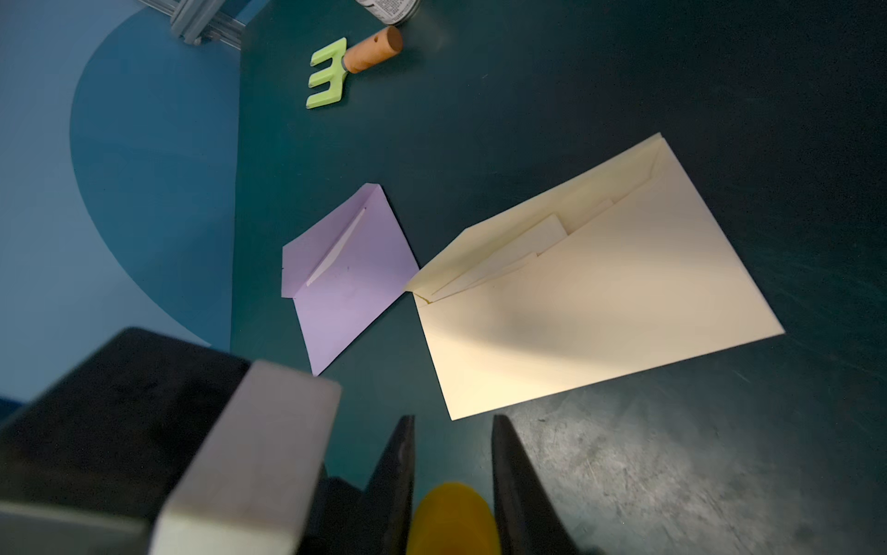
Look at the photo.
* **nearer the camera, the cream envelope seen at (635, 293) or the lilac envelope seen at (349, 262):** the cream envelope
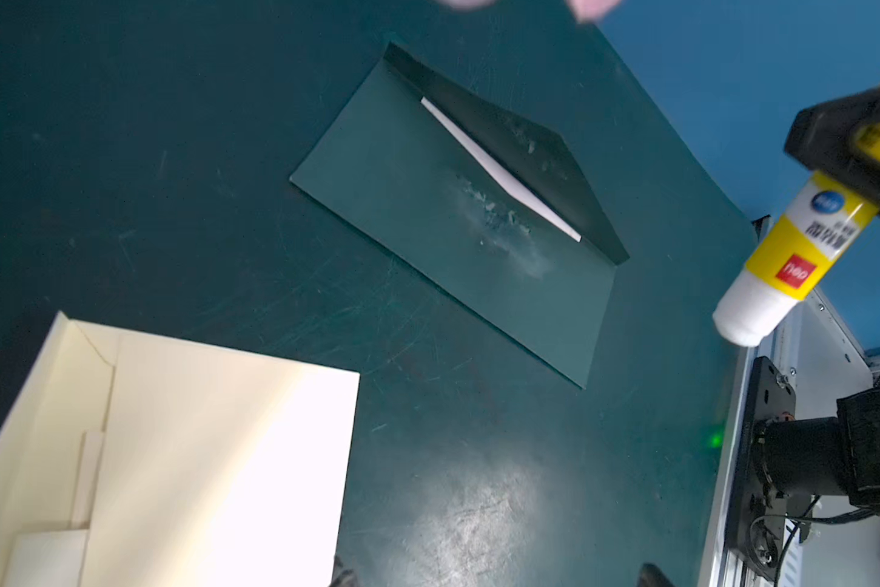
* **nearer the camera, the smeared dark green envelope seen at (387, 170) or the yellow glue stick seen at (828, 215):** the yellow glue stick
